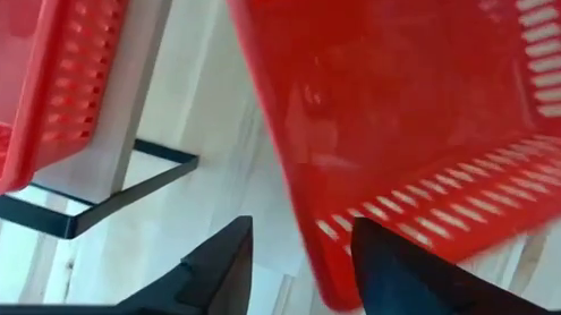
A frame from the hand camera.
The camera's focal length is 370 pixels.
lens-to-point at column 136, row 92 distance ... 0.184 meters
depth at the point at column 66, row 56 ... 0.131 meters
the point at column 50, row 298 distance from viewpoint ... 0.342 meters
the point at column 50, row 298 to the point at column 66, row 56 straight line ... 0.308 meters
the point at column 118, row 164 distance from lens ... 0.186 meters
farther from camera (the point at column 479, row 265 vs the point at column 105, row 134) ... the point at column 479, row 265
